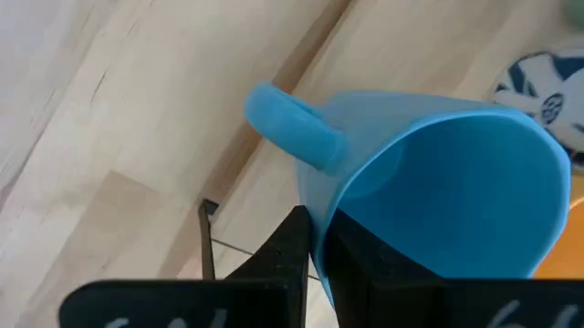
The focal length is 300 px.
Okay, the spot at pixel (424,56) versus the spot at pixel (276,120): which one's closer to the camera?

the spot at pixel (276,120)

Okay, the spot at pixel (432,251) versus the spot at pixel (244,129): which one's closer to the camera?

the spot at pixel (432,251)

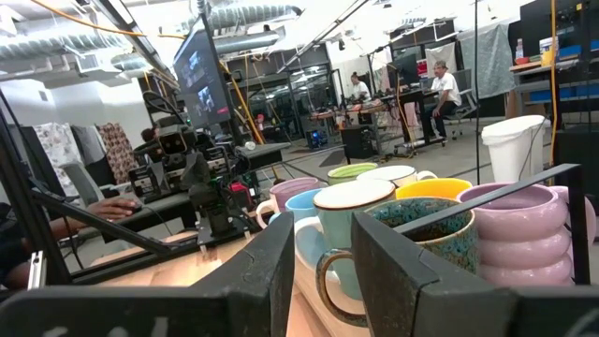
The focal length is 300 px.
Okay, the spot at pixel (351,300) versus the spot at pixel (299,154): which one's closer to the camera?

the spot at pixel (351,300)

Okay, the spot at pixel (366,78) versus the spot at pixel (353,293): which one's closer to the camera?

the spot at pixel (353,293)

